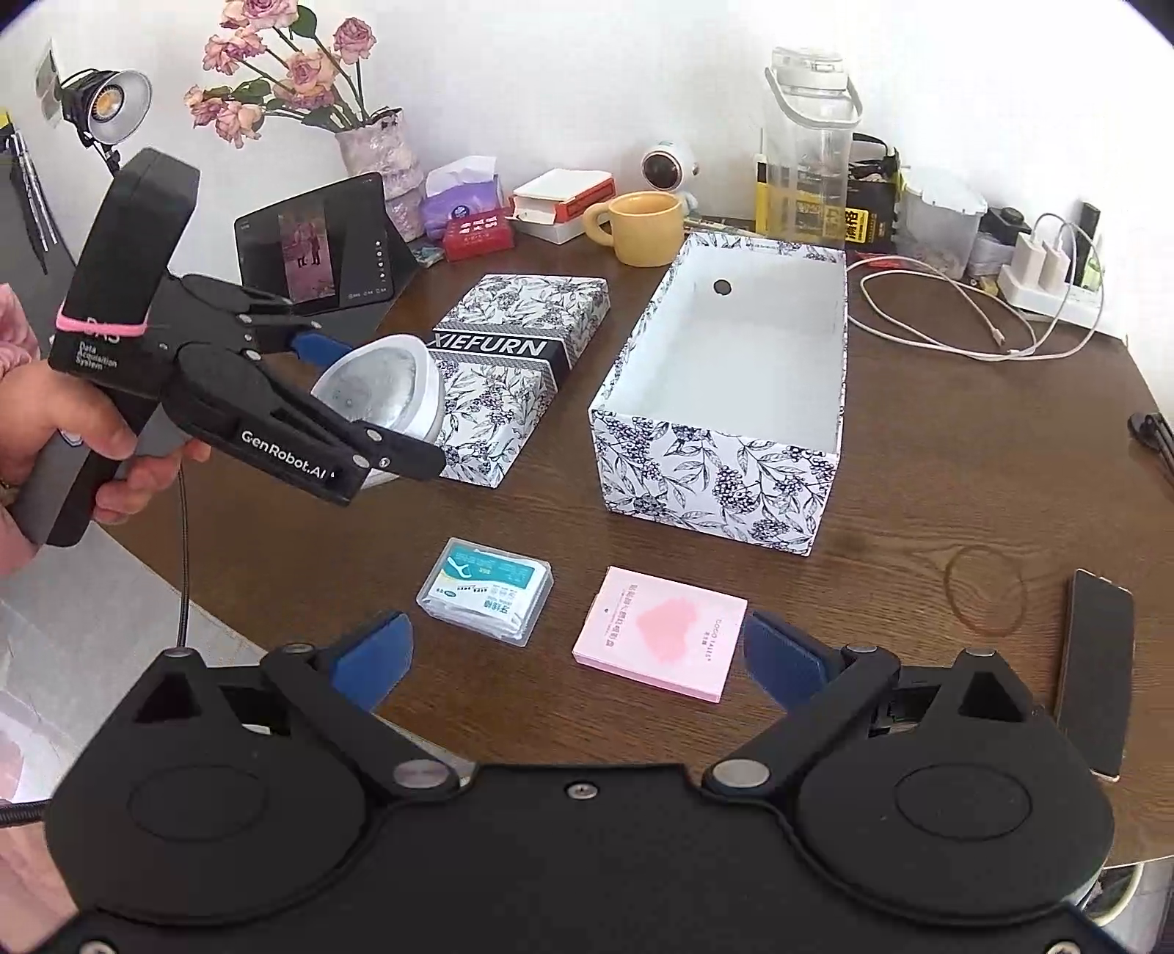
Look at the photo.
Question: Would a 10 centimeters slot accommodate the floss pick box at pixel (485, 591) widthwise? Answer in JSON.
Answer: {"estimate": true}

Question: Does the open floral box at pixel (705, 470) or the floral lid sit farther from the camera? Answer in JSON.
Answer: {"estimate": "floral lid"}

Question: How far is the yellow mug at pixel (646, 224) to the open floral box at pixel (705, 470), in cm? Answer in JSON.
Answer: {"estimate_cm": 41.4}

